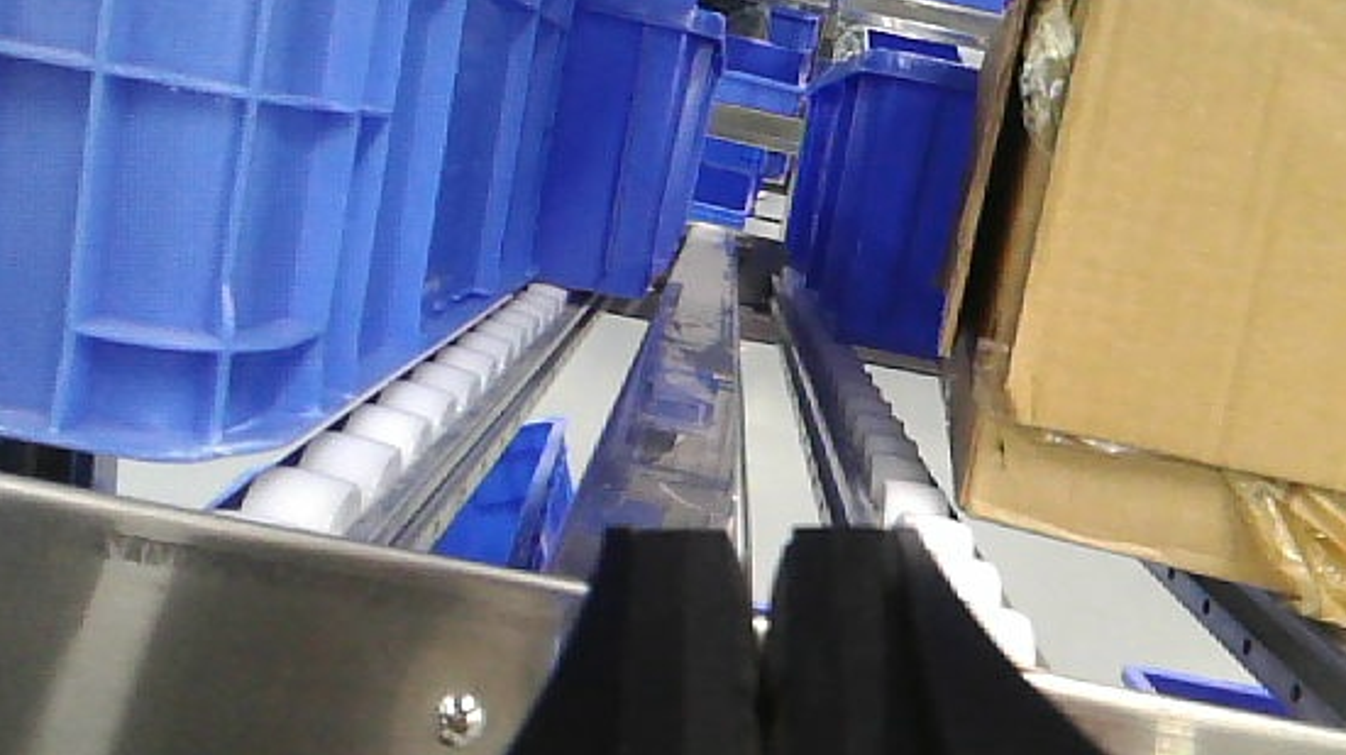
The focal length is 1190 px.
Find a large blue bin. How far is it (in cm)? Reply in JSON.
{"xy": [887, 142], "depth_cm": 70.5}
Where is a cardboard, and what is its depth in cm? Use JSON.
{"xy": [1261, 267], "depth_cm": 37.6}
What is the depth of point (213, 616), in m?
0.20
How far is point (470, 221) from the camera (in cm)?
49.8
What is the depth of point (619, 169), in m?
0.69
